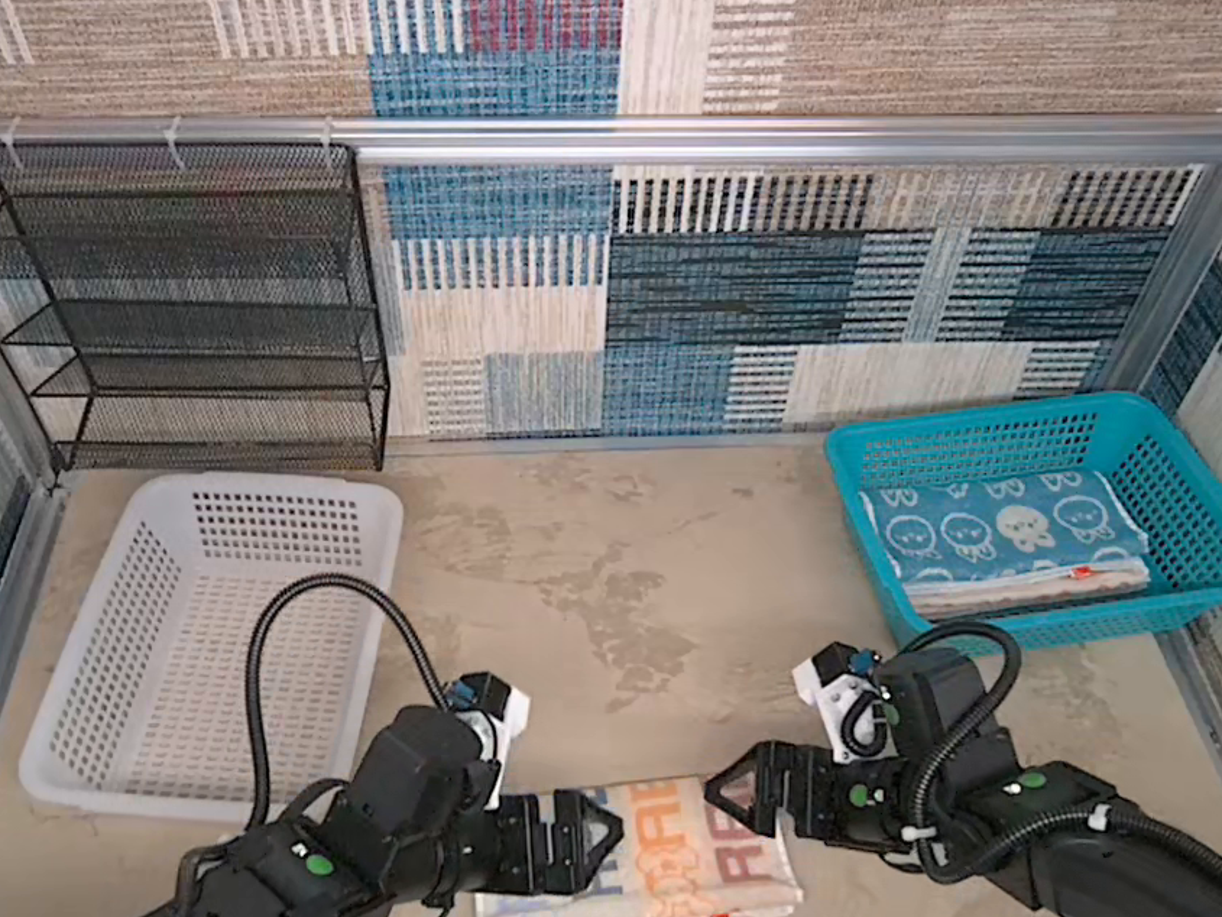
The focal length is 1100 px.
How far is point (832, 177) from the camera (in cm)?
102.7
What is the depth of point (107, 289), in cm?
110.3
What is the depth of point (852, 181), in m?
1.027
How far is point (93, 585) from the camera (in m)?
0.987
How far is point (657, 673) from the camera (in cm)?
104.3
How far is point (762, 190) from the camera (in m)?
1.036
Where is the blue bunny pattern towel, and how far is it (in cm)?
(1021, 535), 109.9 cm
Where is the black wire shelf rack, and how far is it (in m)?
(159, 304), 1.119 m
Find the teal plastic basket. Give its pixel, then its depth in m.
(1202, 553), 1.043 m
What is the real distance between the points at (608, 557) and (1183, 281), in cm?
62.8
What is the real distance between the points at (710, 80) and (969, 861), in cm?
66.7
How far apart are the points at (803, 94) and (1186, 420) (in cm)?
51.9
